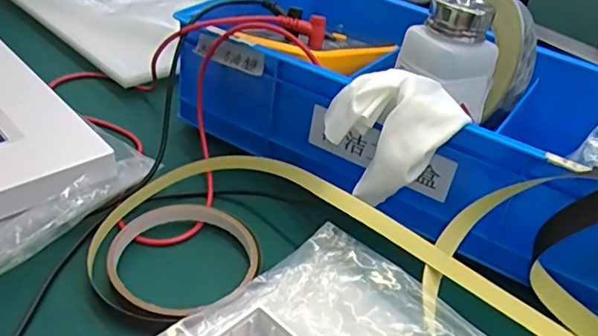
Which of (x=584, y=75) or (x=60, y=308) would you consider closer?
(x=60, y=308)

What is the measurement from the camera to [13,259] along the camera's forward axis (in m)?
0.300

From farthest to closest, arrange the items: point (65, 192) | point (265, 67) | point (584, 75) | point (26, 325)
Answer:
point (584, 75), point (265, 67), point (65, 192), point (26, 325)

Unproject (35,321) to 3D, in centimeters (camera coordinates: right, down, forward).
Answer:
(-13.5, 7.9, 28.5)

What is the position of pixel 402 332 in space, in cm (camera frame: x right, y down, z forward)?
(5.0, 8.0, 27.0)

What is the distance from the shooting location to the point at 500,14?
398 mm

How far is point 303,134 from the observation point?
0.386 metres

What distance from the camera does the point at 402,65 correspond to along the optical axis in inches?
15.00

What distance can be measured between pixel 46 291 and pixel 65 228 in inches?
1.57

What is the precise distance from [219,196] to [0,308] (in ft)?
0.482

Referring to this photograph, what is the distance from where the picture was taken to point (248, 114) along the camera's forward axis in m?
0.416

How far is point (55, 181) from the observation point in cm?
33.4

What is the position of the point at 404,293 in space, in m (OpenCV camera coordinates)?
(0.053, 0.064, 0.282)

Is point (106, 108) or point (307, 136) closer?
point (307, 136)

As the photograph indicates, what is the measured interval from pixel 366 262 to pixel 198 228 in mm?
113

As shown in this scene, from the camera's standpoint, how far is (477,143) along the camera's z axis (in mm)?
315

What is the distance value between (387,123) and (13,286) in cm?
22.0

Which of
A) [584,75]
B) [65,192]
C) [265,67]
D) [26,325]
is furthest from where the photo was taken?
[584,75]

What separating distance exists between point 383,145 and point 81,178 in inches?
7.35

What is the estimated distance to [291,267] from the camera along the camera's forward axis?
307 millimetres

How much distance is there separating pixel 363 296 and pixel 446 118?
0.107 metres

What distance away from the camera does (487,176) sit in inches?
12.92

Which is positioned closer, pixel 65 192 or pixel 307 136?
pixel 65 192
